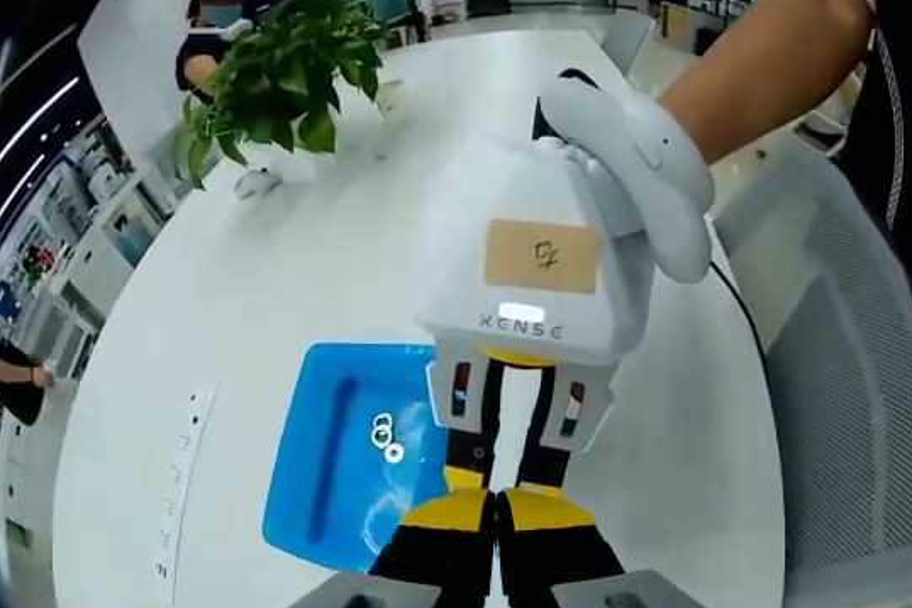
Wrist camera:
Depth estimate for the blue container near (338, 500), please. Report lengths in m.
0.24 m
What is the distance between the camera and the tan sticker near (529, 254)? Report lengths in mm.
81 mm
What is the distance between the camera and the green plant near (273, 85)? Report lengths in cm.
33 cm
